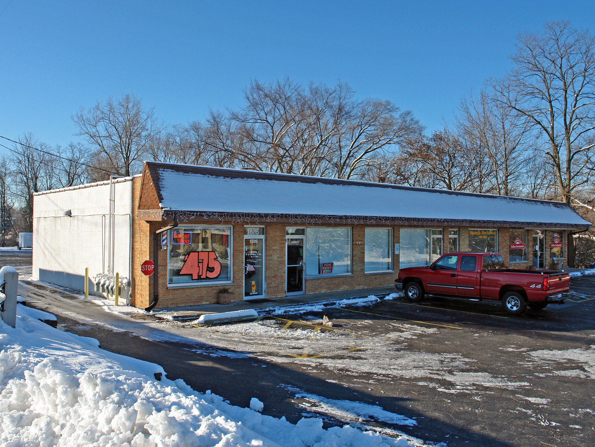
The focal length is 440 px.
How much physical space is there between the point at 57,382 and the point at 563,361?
8580 mm

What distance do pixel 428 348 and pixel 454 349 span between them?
54 centimetres

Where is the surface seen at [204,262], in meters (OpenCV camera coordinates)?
(-3.06, 1.28, 14.35)

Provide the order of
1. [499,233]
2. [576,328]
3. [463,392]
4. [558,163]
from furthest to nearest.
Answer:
[558,163] > [499,233] > [576,328] > [463,392]

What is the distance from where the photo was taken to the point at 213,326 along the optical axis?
11.5m

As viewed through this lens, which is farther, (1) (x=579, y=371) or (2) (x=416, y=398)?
(1) (x=579, y=371)

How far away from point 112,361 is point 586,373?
7678 mm

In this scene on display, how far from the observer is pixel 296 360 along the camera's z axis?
8.21 meters

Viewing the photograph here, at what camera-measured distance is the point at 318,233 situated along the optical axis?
17.5 meters

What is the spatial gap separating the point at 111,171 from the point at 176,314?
38634 mm

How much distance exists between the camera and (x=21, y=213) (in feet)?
230

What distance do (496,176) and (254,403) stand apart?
42233mm

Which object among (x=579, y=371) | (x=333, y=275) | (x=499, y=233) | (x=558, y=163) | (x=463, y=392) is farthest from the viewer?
(x=558, y=163)

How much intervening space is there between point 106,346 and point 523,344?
8915mm

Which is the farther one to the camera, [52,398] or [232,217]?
[232,217]

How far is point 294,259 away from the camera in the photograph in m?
16.7

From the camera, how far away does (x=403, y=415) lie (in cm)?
559

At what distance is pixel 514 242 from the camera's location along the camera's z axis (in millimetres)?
25351

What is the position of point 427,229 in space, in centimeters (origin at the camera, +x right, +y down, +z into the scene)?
(638, 28, 2142)

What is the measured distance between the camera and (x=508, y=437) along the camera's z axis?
499 cm

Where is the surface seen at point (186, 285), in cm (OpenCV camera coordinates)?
(-354, 196, 1393)

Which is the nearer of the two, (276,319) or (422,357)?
(422,357)

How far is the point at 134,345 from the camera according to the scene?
905 centimetres
